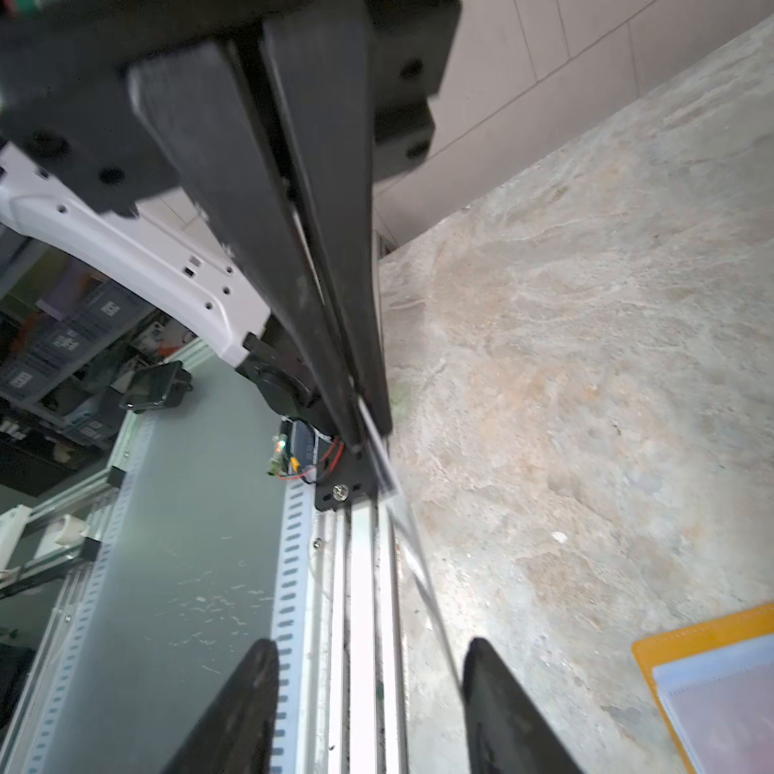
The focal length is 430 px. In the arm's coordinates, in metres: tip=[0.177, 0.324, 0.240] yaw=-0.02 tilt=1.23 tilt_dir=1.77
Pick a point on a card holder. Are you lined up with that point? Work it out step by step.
Card holder: at (735, 619)
Where the gripper would land if lowered straight down: (572, 750)
Error right in the picture ~ 0.098 m
Error up in the picture ~ 0.047 m
Picture right, in the arm's axes = (cos(yaw), sin(yaw)) = (cos(-0.02), sin(-0.02)) = (1.000, -0.020)
Picture up, in the arm's axes = (-sin(yaw), cos(yaw)) = (0.020, 1.000)
Move = error right * picture right + error up * picture up = 0.098 * (1.000, -0.020) + 0.047 * (0.020, 1.000) = (0.099, 0.045) m
Target = tip + move = (0.177, 0.324) + (0.099, 0.045) = (0.276, 0.369) m
Length of the move = sqrt(0.099**2 + 0.045**2) = 0.109 m
Lined up (within 0.02 m)? 0.109 >= 0.02, so no
